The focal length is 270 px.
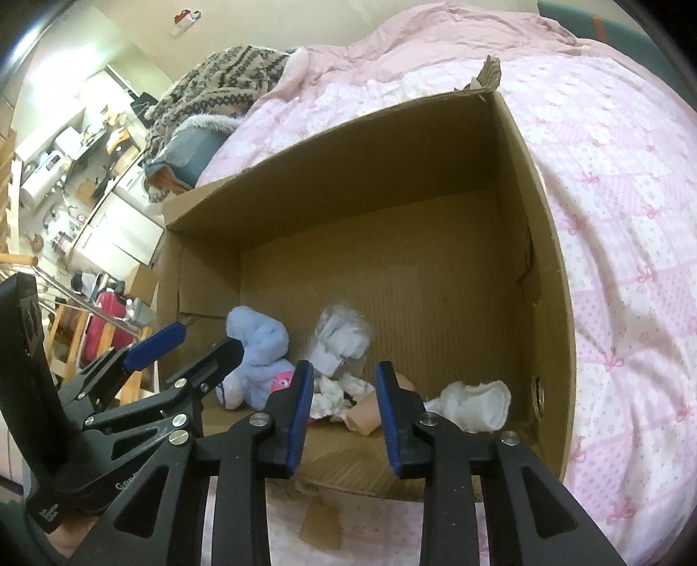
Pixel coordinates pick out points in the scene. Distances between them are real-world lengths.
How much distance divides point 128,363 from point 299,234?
194mm

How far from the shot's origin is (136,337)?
120.0cm

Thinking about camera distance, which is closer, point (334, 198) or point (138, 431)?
point (138, 431)

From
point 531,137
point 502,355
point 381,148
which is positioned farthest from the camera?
point 531,137

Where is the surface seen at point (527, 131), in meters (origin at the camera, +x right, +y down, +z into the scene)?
(0.242, -0.228, 0.241)

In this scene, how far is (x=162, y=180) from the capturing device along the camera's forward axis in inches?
16.88

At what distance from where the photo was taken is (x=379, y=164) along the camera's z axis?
155mm

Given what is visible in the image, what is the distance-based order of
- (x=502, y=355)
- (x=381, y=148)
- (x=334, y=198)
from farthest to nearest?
(x=334, y=198), (x=502, y=355), (x=381, y=148)

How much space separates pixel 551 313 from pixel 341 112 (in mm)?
618

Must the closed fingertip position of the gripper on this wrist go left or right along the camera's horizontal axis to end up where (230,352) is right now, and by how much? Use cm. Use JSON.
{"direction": "left", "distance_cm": 6.7}

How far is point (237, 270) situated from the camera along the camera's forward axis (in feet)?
0.948

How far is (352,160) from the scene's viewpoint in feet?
0.490

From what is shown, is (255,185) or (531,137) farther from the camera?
(531,137)

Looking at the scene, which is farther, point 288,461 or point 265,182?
point 265,182

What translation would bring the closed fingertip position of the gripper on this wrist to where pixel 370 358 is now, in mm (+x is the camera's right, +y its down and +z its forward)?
(18, 8, 77)

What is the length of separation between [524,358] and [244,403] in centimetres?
24.5

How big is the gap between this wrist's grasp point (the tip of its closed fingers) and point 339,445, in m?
0.060

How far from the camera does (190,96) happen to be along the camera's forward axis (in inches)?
21.81

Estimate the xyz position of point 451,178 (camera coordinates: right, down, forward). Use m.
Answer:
(0.075, -0.088, 0.166)

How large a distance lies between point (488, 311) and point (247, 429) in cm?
16.6

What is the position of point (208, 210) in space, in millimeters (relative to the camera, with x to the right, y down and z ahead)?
(-115, -76, 193)

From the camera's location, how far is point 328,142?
0.434 feet

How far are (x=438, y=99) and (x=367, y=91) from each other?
2.189 feet

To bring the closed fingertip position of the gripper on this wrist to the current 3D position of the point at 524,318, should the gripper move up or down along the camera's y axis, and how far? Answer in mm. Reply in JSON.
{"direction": "up", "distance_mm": 26}

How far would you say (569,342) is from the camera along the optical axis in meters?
0.068

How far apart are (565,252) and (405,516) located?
0.835 ft

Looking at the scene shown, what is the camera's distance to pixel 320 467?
0.406 feet
